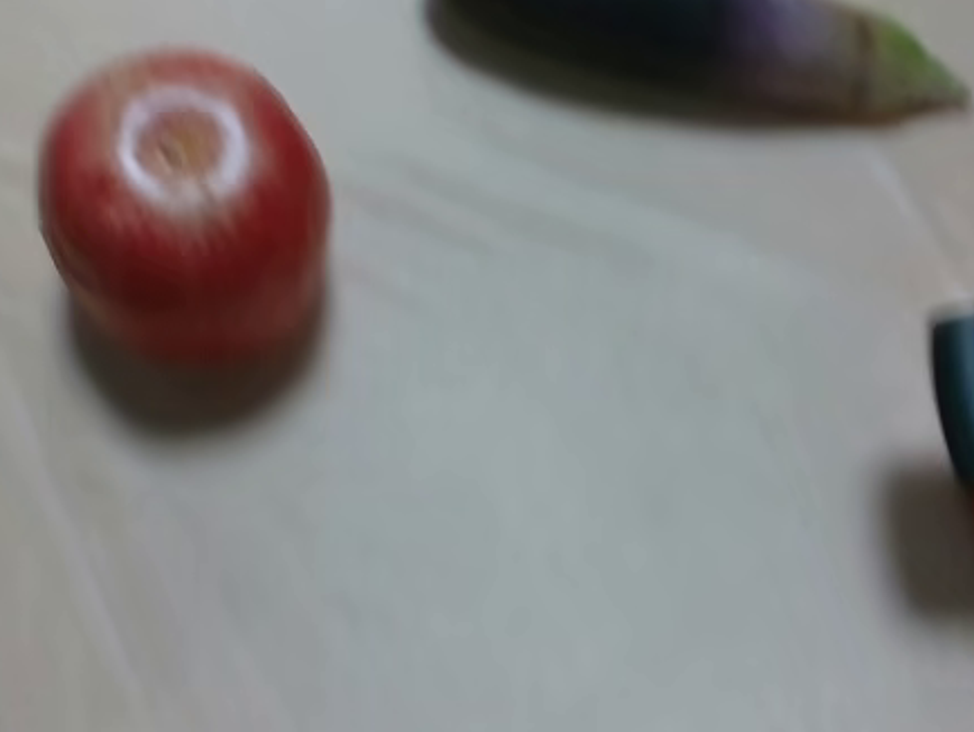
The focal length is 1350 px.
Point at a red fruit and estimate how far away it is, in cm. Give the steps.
Pixel: (182, 174)
Edges: (185, 52), (185, 360)
Size in the image = 360 - 52 = 308 px
True size: about 7.7 cm
Depth = focal length * true size / size in the image = 1350 * 7.7 / 308 = 33.8 cm
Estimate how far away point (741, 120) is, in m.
0.421
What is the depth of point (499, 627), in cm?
35.8
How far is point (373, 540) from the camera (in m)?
0.364
